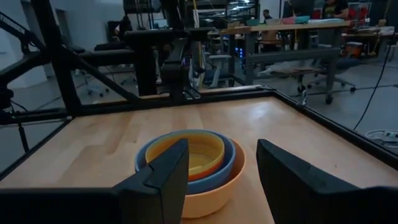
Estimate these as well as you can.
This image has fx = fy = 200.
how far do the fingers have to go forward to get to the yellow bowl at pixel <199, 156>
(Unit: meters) 0.200
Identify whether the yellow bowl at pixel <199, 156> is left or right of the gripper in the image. left
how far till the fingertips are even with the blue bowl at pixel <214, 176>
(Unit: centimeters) 10.7
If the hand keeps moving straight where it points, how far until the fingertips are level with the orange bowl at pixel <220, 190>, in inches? 3.9
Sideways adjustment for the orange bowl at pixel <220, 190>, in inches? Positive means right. 0.5
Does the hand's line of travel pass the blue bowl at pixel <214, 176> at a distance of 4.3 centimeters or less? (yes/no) no
